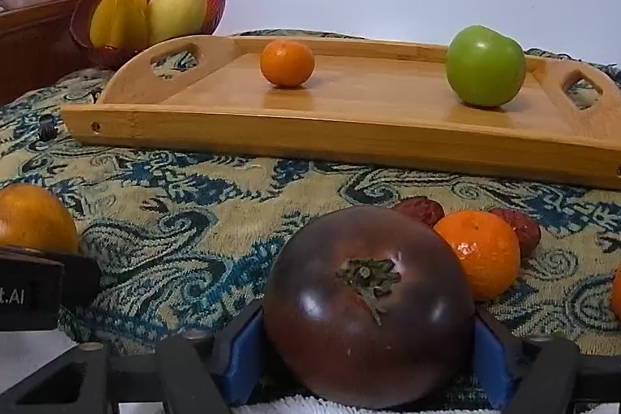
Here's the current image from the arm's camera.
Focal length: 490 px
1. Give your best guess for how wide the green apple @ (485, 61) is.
57 mm
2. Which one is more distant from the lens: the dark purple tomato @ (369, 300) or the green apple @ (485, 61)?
the green apple
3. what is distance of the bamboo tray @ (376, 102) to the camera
341 mm
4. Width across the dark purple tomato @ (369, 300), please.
53 mm
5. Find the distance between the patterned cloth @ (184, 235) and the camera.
211 mm
